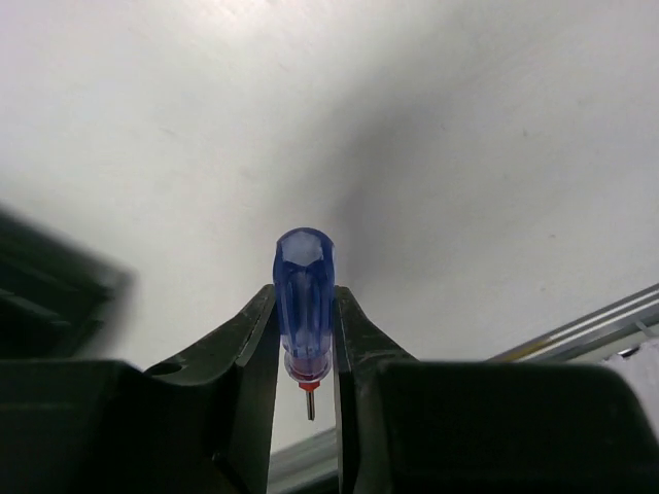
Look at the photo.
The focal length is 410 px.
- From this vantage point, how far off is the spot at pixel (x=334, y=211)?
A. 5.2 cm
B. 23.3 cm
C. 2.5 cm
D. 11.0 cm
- B.
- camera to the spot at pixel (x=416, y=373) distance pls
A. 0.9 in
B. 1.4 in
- B.
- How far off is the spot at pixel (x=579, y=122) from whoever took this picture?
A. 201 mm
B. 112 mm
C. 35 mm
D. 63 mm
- A.
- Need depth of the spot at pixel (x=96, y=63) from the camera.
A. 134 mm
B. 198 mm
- B.
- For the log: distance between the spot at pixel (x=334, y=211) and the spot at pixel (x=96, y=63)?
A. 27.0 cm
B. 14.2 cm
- B.
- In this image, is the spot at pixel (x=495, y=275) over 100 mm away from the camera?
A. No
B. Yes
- B.
